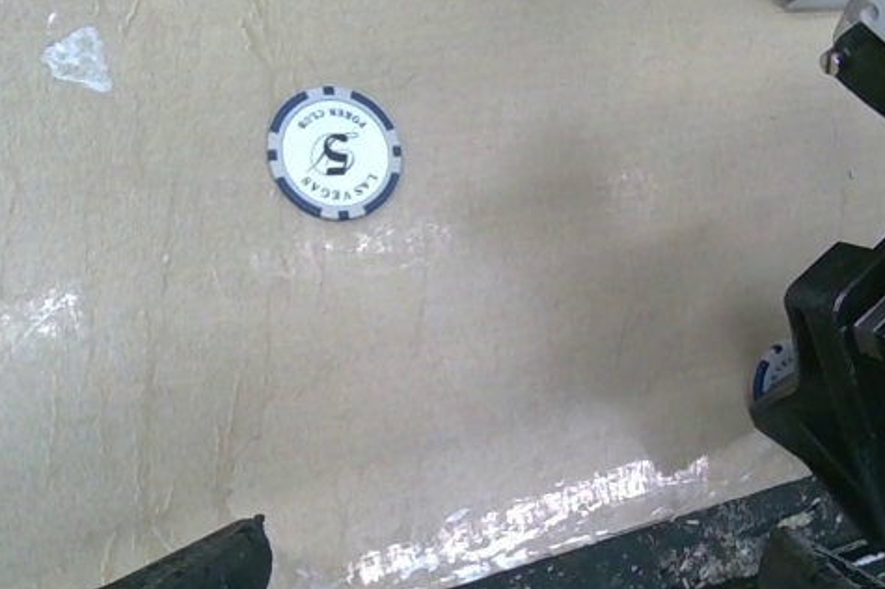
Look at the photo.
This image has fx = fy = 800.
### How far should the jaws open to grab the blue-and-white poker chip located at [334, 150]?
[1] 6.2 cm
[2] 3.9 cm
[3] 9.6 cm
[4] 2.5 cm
[2] 3.9 cm

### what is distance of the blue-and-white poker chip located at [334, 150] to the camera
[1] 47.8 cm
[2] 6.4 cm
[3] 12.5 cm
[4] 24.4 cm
[4] 24.4 cm

